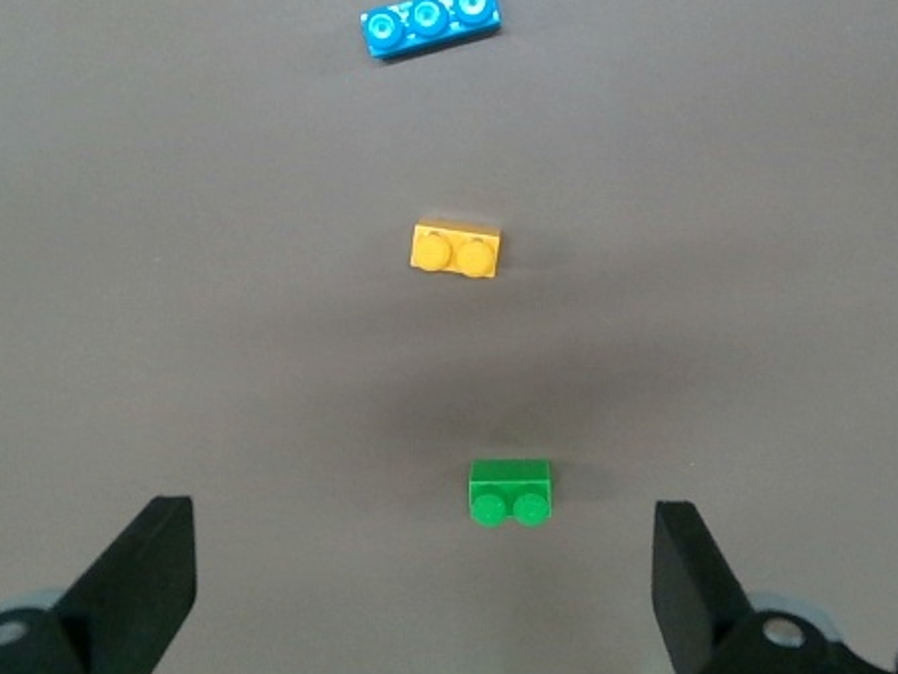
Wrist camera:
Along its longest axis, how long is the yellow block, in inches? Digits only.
2.6
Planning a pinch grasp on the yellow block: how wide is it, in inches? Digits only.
1.5
